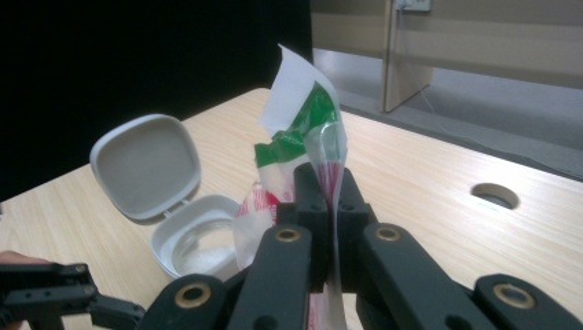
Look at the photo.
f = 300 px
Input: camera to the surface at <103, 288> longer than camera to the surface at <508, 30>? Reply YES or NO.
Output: NO
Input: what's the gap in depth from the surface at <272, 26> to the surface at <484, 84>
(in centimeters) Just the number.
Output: 90.2
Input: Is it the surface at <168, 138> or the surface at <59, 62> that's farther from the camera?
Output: surface at <59, 62>
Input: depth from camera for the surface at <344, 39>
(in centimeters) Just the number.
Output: 179.1
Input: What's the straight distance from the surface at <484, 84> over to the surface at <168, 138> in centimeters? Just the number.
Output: 235.2
